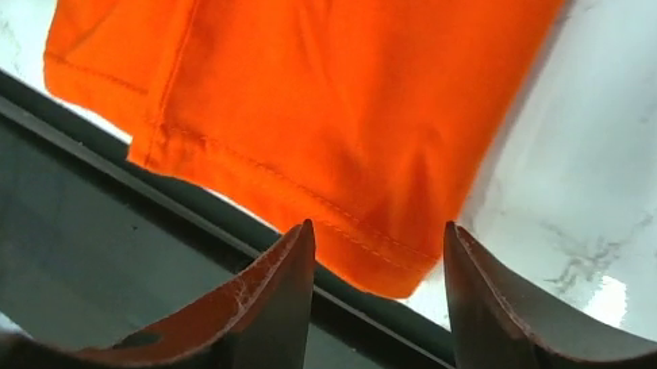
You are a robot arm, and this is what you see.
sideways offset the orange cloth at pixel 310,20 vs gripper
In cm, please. left: 2.2 centimeters
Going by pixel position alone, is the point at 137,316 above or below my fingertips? below
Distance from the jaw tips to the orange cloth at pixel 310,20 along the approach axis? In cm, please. 7.0 centimeters
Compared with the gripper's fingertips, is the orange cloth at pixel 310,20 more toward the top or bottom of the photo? top
